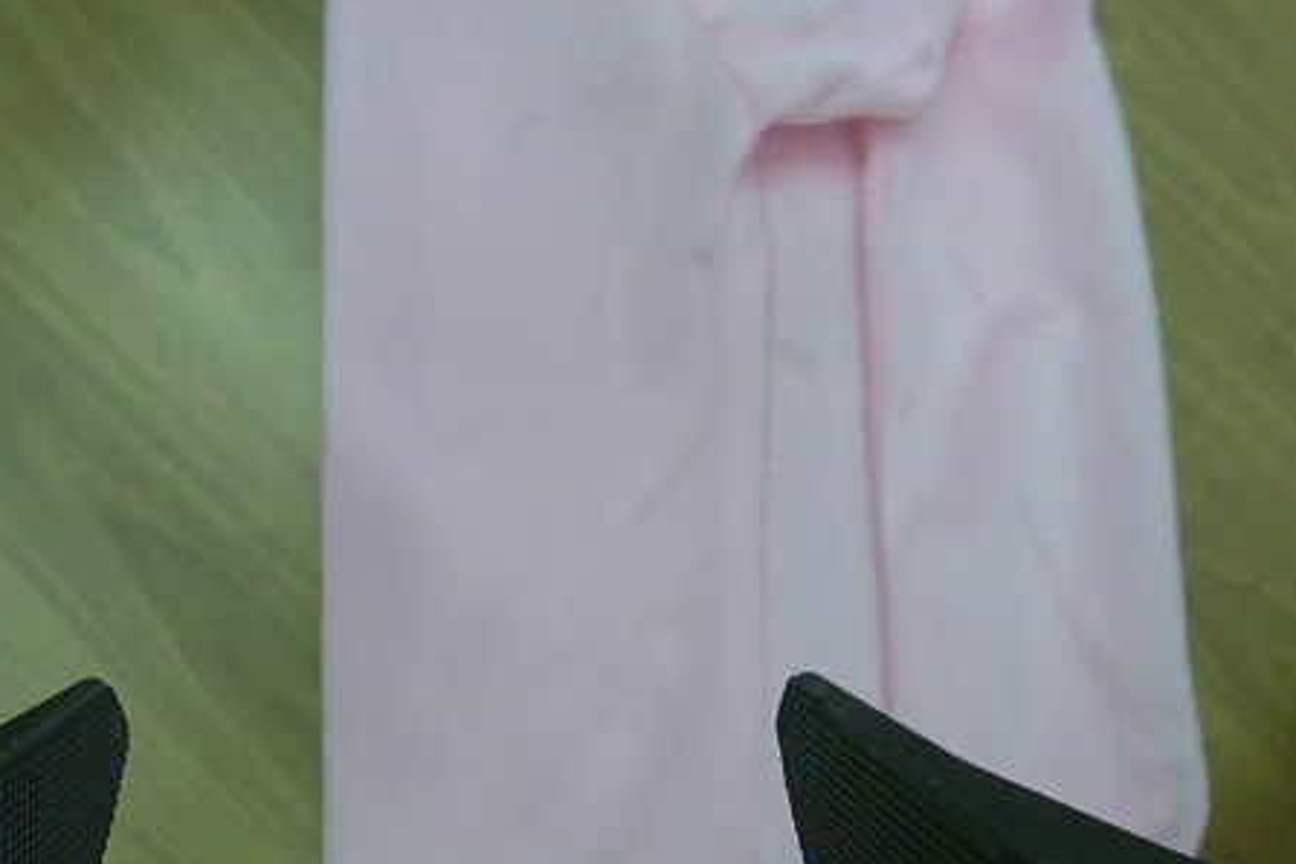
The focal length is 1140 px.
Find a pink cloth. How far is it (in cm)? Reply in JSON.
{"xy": [743, 323], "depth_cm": 32.8}
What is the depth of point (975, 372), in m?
0.33
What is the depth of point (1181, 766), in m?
0.32
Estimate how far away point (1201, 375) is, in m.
0.33
